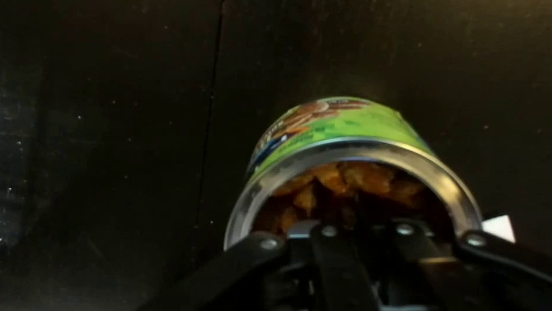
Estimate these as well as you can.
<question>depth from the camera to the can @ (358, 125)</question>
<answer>14.5 cm</answer>
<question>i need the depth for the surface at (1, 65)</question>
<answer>19.4 cm</answer>
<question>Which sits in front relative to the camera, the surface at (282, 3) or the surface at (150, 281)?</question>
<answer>the surface at (282, 3)</answer>
